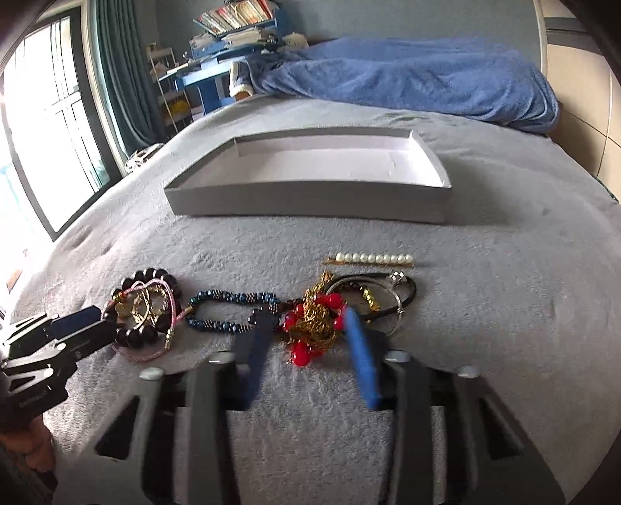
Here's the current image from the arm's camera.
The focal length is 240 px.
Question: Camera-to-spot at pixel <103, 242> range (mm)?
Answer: 247 mm.

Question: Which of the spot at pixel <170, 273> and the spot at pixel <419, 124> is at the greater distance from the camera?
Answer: The spot at pixel <419, 124>.

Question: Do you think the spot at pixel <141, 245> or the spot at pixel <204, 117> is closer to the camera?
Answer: The spot at pixel <141, 245>.

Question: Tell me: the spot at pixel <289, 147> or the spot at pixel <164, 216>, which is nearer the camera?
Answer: The spot at pixel <164, 216>.

